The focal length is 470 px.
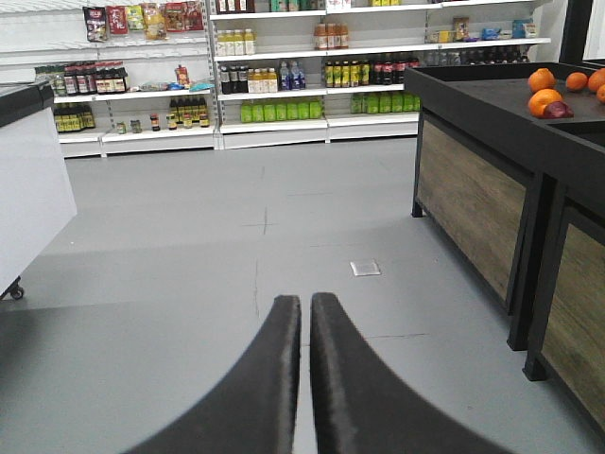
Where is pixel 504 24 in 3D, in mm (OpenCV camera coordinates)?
(1770, -1635, 4093)

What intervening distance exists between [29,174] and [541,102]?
5.345ft

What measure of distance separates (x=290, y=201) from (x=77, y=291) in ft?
4.137

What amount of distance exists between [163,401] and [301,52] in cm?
306.3

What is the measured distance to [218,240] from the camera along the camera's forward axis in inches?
92.80

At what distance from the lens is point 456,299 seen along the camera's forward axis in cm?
177.5

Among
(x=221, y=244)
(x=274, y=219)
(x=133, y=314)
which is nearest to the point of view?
(x=133, y=314)

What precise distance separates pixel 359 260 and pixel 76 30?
325.4 centimetres

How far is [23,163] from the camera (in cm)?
150.4

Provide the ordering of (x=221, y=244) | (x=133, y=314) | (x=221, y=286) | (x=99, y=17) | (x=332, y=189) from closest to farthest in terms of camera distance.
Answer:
(x=133, y=314), (x=221, y=286), (x=221, y=244), (x=332, y=189), (x=99, y=17)

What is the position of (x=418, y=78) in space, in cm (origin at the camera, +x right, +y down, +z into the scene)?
(51.1, -57.8, 203.7)

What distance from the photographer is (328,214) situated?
2.588 metres

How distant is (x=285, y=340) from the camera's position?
9.2 centimetres

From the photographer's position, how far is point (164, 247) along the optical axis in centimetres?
231.7

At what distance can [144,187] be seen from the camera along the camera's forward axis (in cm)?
314.1

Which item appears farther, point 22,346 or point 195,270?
point 195,270

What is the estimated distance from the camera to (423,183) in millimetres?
2306

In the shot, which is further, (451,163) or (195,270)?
(195,270)

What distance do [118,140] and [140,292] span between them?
2.260m

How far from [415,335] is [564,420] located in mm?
489

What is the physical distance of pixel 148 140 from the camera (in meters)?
3.866

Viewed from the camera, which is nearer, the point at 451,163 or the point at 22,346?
the point at 22,346

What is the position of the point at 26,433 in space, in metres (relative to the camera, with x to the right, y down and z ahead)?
(-0.757, 0.615, 1.303)
